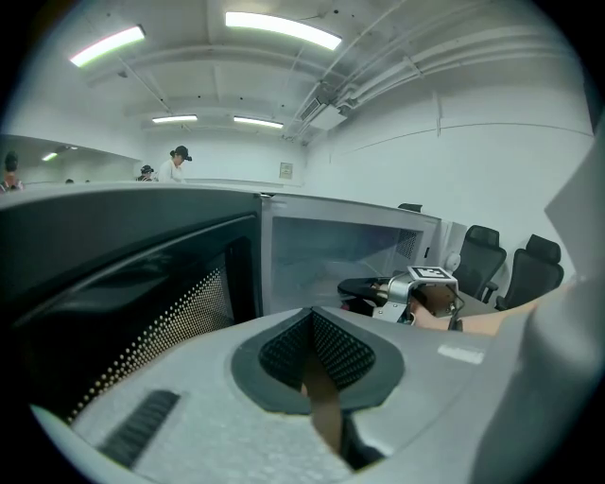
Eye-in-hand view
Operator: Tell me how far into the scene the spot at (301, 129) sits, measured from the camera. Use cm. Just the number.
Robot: 371.0
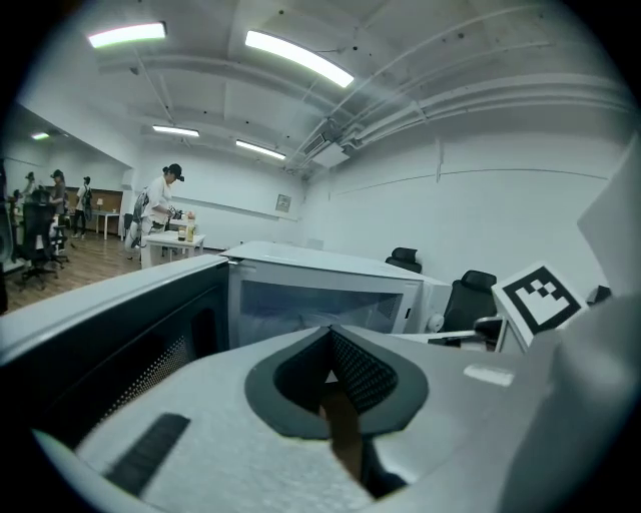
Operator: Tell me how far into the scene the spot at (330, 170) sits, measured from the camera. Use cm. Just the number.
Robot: 396.8
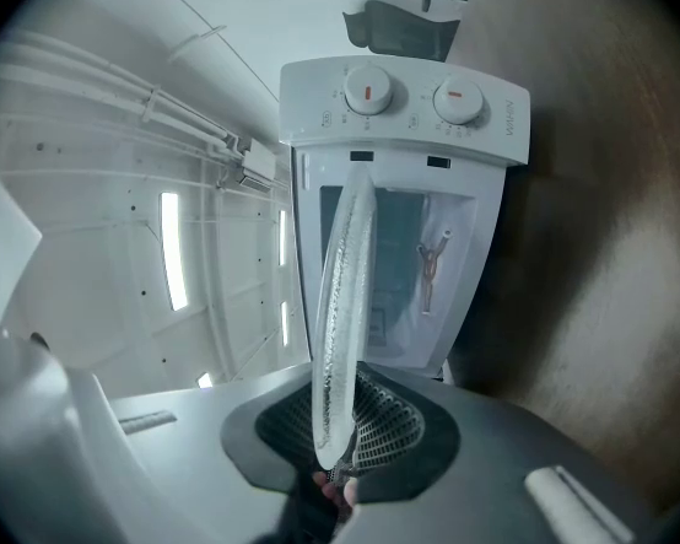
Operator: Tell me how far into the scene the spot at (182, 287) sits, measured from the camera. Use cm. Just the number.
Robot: 170.9
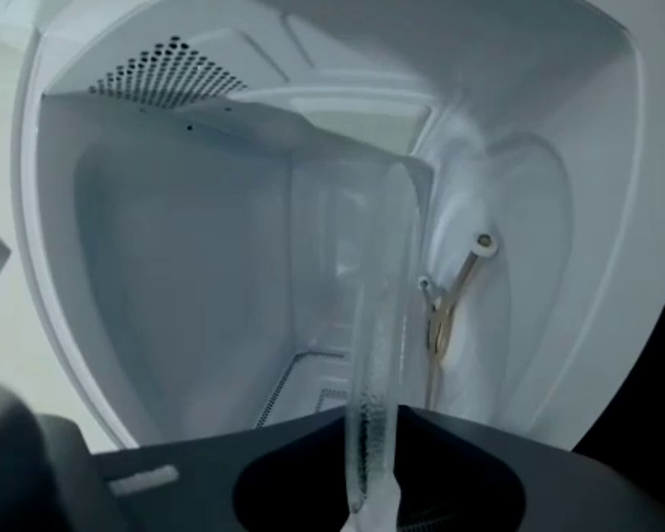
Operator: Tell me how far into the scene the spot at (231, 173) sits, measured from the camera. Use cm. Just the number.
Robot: 22.7
